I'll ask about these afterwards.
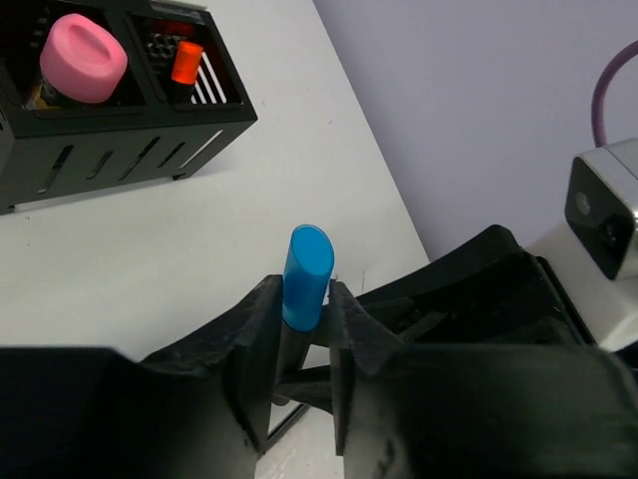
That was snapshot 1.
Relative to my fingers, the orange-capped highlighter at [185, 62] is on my left.
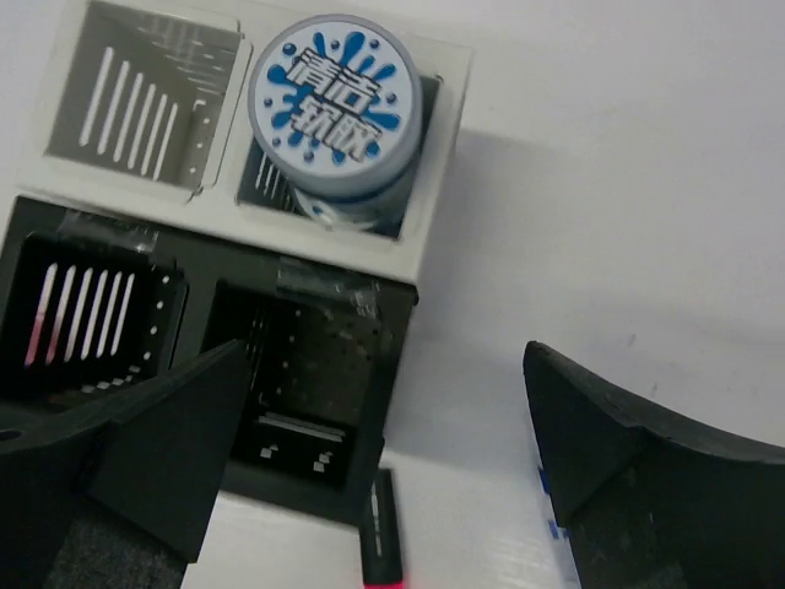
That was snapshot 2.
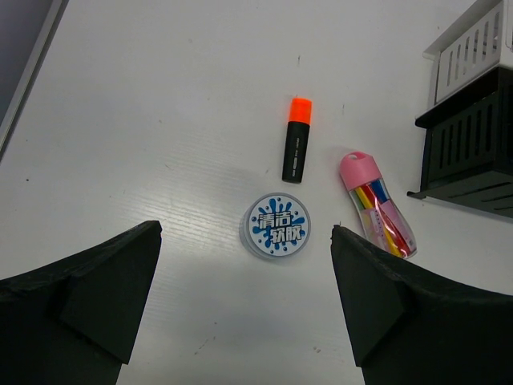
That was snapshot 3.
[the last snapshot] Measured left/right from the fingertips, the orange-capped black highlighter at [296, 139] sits 52 millimeters right.
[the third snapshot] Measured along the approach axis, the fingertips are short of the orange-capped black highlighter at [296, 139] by 210 millimeters.
